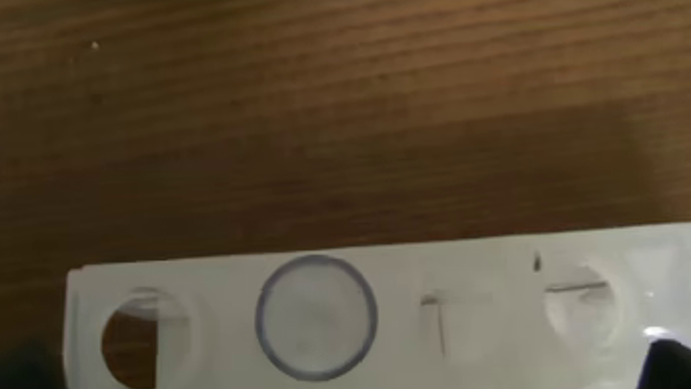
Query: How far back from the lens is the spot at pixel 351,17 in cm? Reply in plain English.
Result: In this image, the depth of the spot at pixel 351,17 is roughly 24.9 cm.
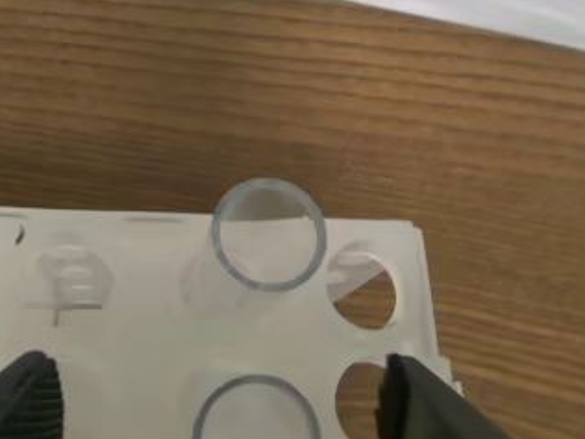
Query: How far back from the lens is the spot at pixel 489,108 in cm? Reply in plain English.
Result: In this image, the depth of the spot at pixel 489,108 is roughly 27.8 cm.
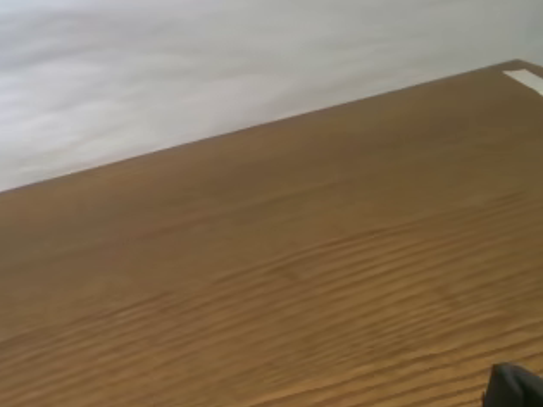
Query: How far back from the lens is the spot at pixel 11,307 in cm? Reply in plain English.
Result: In this image, the depth of the spot at pixel 11,307 is roughly 41.4 cm.
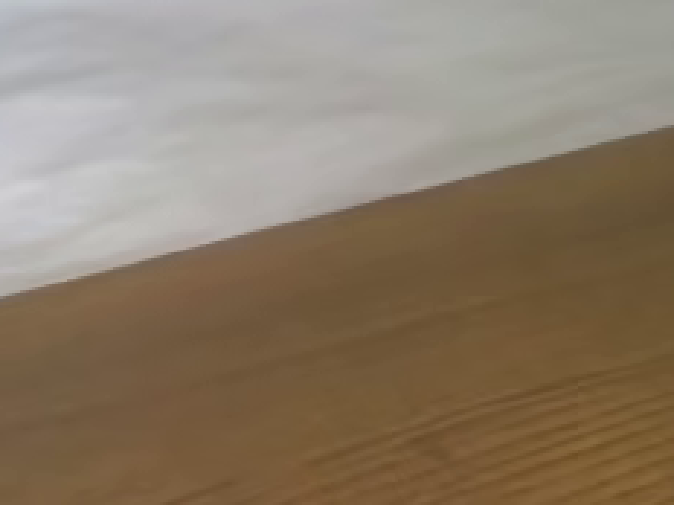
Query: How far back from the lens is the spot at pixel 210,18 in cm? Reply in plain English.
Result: In this image, the depth of the spot at pixel 210,18 is roughly 59.4 cm.
